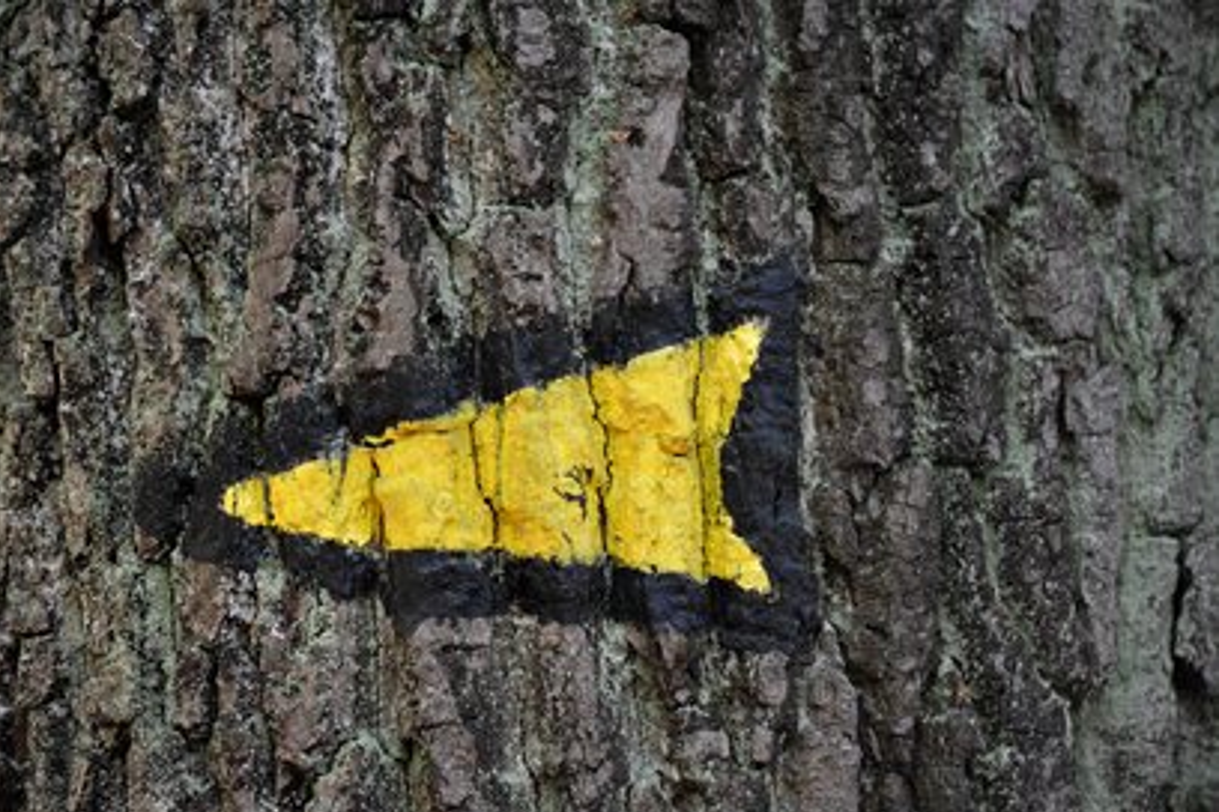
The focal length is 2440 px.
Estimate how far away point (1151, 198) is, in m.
0.668
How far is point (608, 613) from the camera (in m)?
0.605
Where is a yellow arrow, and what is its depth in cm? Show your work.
Pixel: (545, 473)
Opposite edges: (228, 508), (718, 449)
Apparent size = sqrt((718 - 228)^2 + (508 - 449)^2) = 494 px
True size ≈ 12.2 cm
Distance = focal length * true size / apparent size = 2440 * 12.2 / 494 = 60.3 cm
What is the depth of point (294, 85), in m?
0.605
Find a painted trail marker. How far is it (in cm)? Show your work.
Pixel: (536, 476)
Opposite edges: (135, 506), (799, 446)
Apparent size = sqrt((799 - 135)^2 + (506 - 446)^2) = 667 px
True size ≈ 16.5 cm
Distance = focal length * true size / apparent size = 2440 * 16.5 / 667 = 60.4 cm
